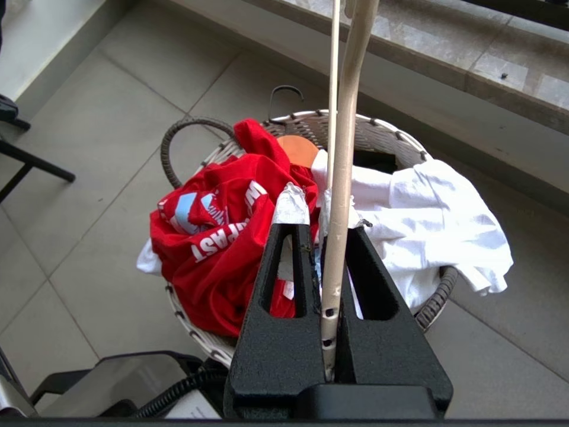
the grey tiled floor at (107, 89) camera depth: 49.1 in
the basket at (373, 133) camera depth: 19.2 in
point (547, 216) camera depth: 26.4 in
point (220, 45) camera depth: 44.1 in
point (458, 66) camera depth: 20.8 in
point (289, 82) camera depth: 38.7 in
